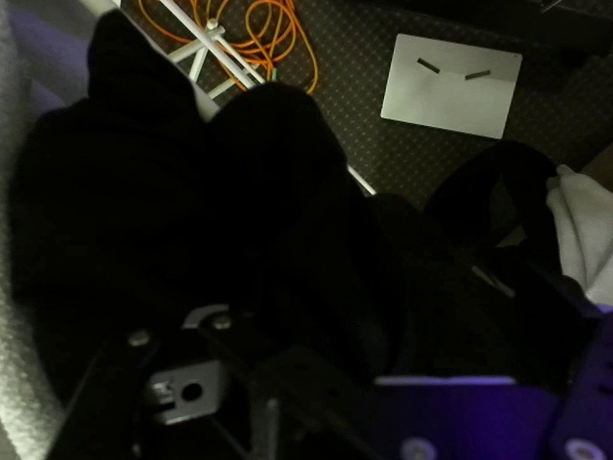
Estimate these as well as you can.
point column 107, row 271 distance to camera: 14.2 cm
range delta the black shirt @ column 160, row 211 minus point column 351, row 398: 6.9 cm
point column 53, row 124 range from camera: 15.7 cm
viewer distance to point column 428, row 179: 118.1 cm
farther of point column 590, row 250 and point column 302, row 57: Point column 302, row 57
